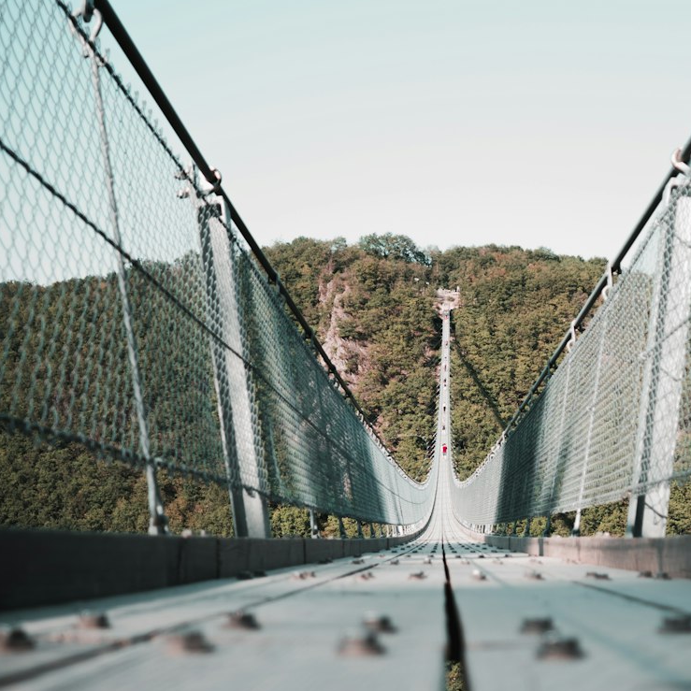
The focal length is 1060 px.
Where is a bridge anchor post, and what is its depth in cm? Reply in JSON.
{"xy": [231, 372], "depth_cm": 338.4}
